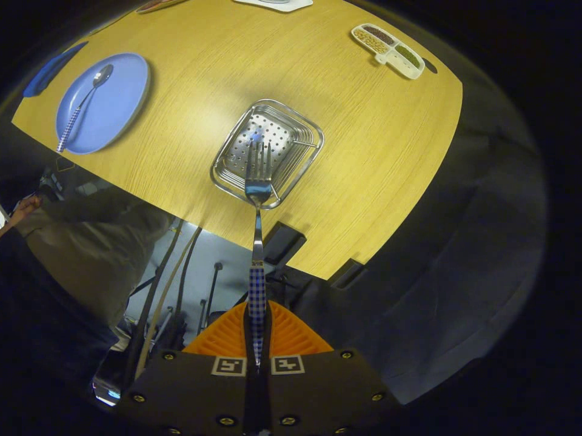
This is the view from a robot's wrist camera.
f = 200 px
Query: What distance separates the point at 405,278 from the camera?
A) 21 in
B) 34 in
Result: A
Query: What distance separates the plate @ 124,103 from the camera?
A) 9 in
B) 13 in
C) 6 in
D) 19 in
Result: C
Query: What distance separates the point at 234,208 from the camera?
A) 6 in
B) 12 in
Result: B
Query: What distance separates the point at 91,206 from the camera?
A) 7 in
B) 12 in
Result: B
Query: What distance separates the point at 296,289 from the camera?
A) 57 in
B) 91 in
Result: A
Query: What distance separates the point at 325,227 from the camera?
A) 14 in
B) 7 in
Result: A
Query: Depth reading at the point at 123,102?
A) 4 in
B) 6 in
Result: B
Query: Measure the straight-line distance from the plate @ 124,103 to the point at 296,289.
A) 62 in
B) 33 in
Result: A
